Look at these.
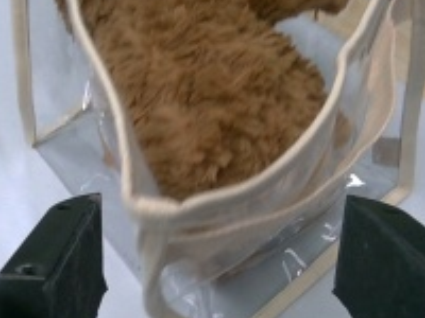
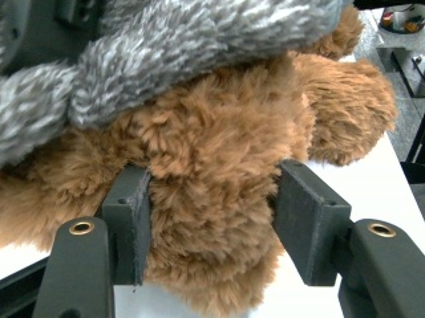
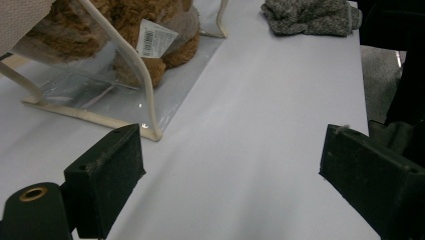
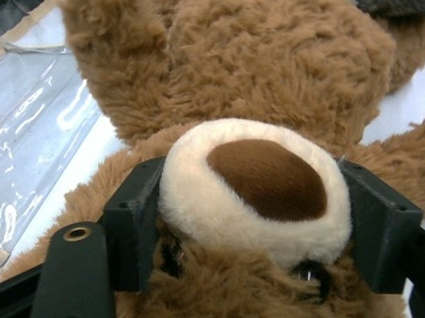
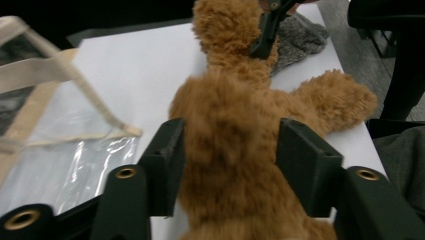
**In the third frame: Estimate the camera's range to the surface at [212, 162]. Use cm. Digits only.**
22.6

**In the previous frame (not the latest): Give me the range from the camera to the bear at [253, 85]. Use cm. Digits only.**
14.8

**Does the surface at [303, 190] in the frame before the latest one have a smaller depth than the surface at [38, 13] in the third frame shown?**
yes

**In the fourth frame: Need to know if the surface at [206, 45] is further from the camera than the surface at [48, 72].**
no

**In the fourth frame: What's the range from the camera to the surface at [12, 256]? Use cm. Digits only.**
20.8

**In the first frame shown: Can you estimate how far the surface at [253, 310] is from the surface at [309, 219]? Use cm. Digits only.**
8.0

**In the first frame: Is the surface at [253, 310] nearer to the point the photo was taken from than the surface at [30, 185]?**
yes

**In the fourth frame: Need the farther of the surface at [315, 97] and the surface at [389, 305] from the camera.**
surface at [315, 97]

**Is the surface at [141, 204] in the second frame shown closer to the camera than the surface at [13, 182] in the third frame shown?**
yes

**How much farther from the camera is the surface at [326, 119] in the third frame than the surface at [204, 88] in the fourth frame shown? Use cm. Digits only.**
10.9

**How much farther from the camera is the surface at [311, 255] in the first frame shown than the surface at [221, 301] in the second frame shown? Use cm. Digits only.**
23.1

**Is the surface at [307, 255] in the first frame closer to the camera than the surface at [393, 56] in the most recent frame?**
yes

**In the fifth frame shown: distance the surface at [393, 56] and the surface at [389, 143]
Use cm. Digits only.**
106.6

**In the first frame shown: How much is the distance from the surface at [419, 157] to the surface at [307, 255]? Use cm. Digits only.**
12.4

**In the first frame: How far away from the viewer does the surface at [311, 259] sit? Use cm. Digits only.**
32.9

